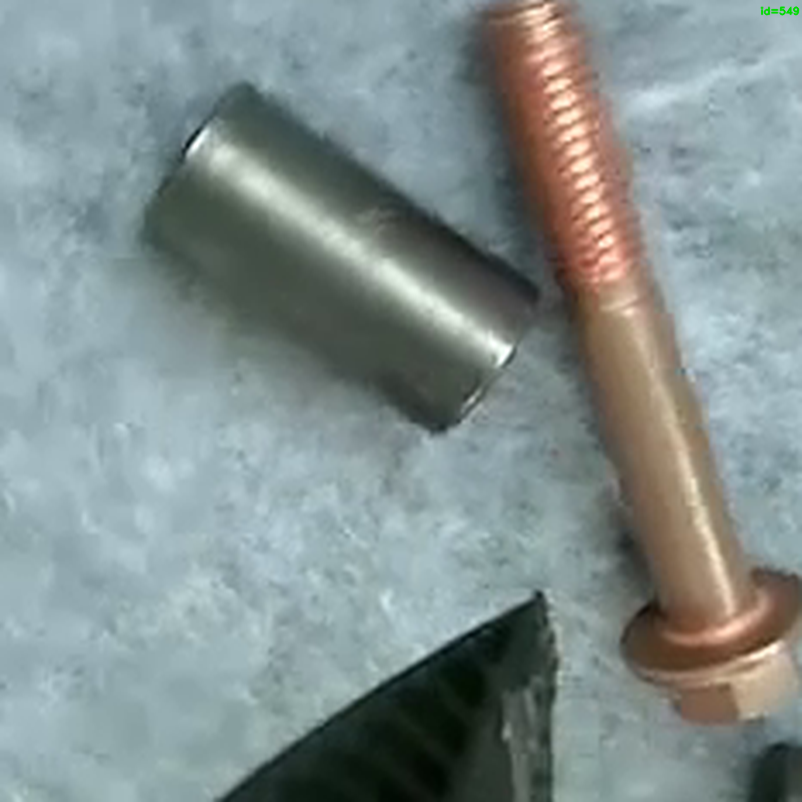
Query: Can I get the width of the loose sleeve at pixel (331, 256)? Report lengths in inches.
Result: 0.7 inches
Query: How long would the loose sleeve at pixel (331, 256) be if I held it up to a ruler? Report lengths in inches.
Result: 1.3 inches
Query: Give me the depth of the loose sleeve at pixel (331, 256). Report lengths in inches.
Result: 5.5 inches
